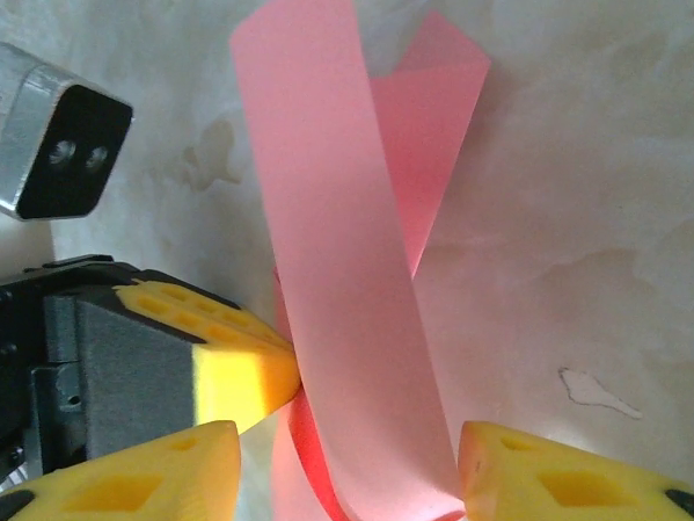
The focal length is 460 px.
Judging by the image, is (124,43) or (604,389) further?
(124,43)

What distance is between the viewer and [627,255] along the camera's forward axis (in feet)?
0.30

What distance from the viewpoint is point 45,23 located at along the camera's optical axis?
0.33 m

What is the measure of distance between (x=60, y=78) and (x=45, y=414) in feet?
0.32

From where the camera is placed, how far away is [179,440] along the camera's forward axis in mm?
80

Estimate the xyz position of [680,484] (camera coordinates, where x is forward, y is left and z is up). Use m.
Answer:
(0.065, -0.049, -0.033)

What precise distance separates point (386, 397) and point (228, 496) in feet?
0.14

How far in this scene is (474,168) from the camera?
11.2 cm

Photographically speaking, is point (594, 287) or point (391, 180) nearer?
point (594, 287)

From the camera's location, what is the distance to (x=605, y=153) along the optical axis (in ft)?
0.30

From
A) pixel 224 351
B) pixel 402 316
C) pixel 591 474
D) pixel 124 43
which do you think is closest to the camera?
pixel 591 474

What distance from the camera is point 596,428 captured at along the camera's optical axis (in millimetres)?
96

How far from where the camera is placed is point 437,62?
0.382 ft

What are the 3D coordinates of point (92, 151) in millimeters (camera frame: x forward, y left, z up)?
(143, 80, 34)

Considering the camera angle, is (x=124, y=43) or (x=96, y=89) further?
(x=124, y=43)

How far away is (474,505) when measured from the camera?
0.08 meters

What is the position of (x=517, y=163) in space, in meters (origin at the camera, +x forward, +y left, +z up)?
(0.104, -0.039, 0.022)

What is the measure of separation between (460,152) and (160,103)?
16.4 cm

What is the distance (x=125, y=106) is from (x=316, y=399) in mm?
114

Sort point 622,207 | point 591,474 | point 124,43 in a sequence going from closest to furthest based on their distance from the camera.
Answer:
point 591,474 < point 622,207 < point 124,43

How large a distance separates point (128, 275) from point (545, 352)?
0.448ft

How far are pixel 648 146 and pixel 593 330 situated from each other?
3.8 centimetres

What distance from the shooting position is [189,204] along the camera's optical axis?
205mm
